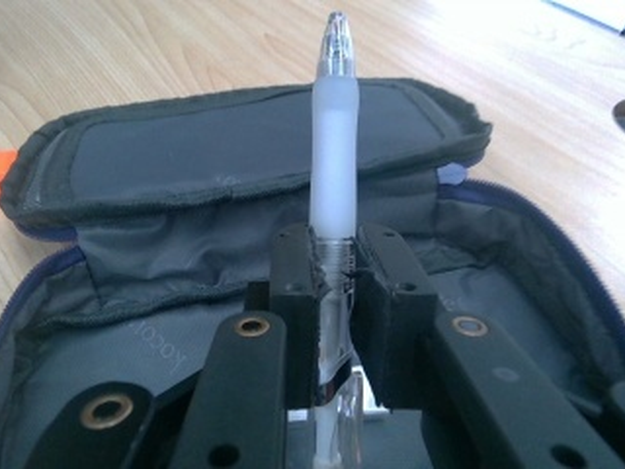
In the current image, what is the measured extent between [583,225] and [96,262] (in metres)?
0.23

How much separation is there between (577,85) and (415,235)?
0.632 ft

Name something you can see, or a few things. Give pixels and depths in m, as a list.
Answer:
- soft grey fabric pouch (254, 147): 0.197 m

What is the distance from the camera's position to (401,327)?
75 mm

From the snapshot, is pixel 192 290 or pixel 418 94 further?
pixel 418 94

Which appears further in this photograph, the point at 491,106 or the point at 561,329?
the point at 491,106

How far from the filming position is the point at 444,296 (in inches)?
7.15

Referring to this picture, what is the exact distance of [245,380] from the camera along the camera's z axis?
58 millimetres

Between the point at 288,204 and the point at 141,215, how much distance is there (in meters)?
0.06

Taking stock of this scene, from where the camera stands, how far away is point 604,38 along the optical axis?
1.082 feet

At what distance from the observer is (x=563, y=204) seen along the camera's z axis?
227 millimetres

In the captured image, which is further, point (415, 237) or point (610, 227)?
point (610, 227)

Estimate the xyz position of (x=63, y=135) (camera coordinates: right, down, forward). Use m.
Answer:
(-0.125, -0.050, 0.207)

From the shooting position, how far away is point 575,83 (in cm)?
29.3

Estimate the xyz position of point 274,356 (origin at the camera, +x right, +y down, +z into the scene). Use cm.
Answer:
(-0.6, 1.8, 6.2)

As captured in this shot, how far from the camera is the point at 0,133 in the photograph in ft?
0.76

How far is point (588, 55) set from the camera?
1.029ft

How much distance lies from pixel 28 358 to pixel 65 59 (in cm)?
21.3
